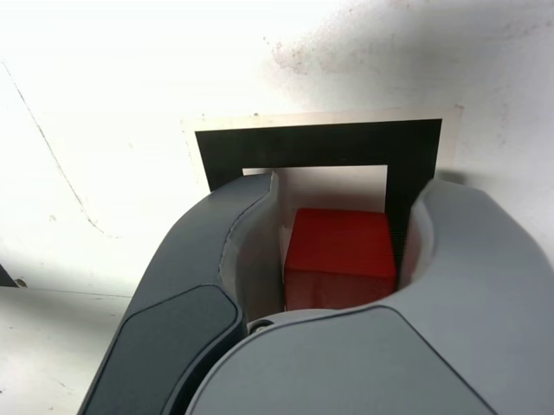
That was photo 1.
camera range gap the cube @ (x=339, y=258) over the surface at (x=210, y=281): 4.9 cm
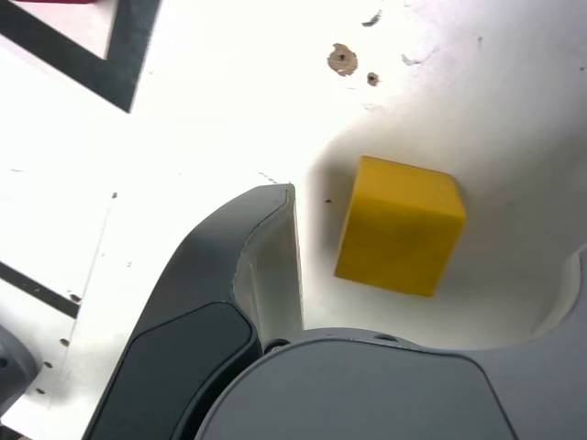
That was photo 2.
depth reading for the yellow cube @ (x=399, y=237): 13.3 cm
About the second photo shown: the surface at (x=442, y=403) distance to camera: 5.1 cm
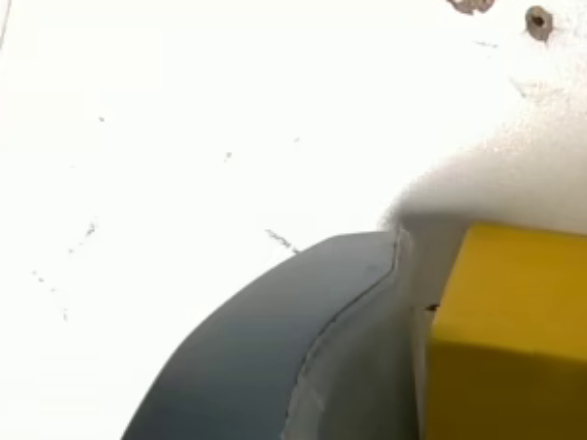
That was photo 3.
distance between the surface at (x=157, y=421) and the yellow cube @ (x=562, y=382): 5.7 cm
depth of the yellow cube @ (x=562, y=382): 10.4 cm
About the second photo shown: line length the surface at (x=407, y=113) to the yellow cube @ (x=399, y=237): 5.4 cm
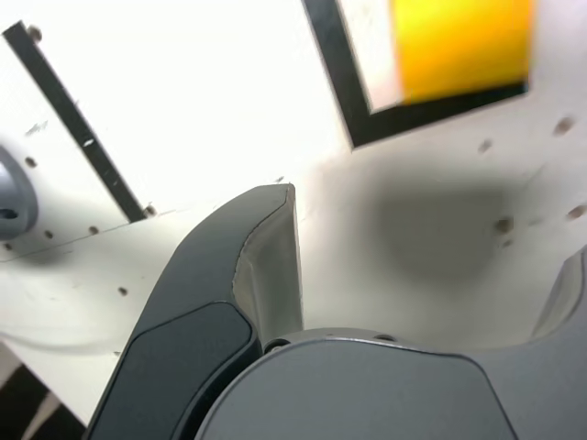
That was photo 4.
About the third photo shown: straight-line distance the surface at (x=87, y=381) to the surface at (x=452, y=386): 12.0 cm
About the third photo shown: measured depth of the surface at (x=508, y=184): 13.6 cm
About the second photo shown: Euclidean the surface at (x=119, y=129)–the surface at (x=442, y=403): 18.8 cm
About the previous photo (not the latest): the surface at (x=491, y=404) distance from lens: 11.0 cm
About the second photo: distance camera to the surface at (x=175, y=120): 17.4 cm
